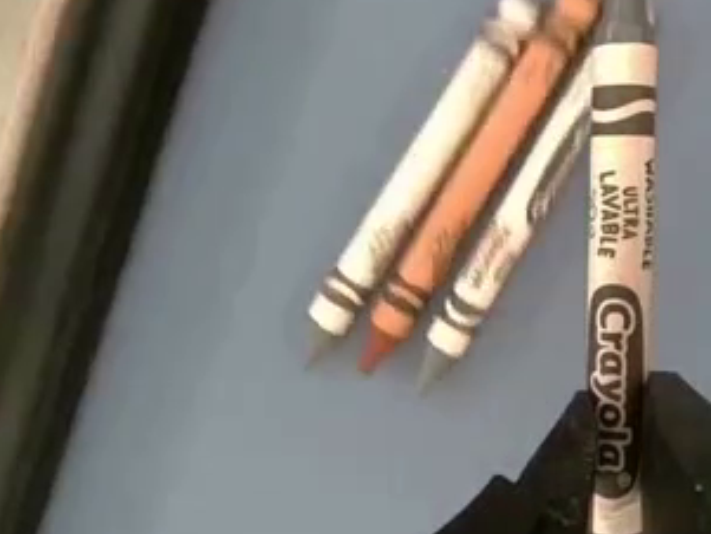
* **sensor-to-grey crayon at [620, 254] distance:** 93 mm.
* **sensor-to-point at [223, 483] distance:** 183 mm.
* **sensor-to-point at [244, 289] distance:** 178 mm.
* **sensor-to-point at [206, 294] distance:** 181 mm.
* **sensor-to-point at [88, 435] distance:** 195 mm.
